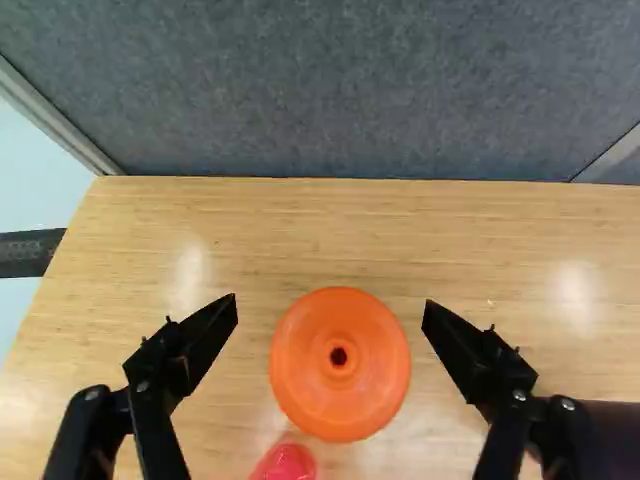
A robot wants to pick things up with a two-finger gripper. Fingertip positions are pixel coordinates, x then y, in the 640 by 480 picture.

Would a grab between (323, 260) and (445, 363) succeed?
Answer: No

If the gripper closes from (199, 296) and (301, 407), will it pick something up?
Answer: No

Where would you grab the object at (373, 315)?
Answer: [[273, 313], [414, 410]]

